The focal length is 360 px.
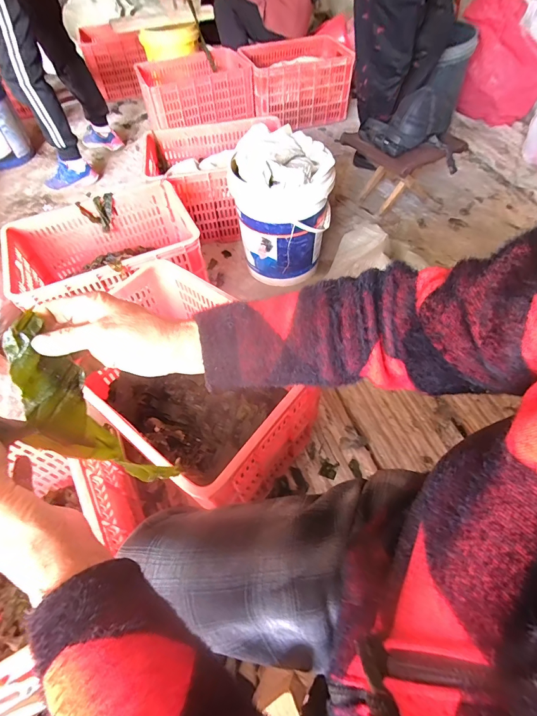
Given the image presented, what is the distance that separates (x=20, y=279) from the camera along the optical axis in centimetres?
103.2

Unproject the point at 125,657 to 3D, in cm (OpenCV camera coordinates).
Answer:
(-8.3, 17.4, 20.9)

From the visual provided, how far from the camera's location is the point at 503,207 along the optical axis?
157.6cm

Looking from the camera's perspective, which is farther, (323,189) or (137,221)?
(137,221)

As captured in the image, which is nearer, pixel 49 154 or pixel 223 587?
pixel 223 587

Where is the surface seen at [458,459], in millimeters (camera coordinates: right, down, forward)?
(140, 75, 266)

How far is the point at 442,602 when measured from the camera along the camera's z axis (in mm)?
216

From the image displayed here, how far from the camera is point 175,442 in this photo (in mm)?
850

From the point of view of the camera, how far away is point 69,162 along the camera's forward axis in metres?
1.694

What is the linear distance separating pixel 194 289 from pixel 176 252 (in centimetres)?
21.0

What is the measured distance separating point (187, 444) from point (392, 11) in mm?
1645

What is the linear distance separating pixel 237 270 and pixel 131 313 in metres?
1.108

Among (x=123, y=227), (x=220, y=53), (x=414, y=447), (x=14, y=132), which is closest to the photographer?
(x=414, y=447)

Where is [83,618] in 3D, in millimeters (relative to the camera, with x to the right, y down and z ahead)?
(-111, 157, 217)

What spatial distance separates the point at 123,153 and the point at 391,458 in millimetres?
2078

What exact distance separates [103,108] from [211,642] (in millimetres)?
2371

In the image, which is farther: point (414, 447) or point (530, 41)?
point (530, 41)

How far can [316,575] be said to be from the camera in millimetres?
353

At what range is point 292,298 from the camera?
0.350 meters

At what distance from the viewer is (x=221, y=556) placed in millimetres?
353

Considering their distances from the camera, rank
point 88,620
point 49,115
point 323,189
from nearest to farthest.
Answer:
point 88,620 → point 323,189 → point 49,115

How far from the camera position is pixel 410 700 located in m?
0.211

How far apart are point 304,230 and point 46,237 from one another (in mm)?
849
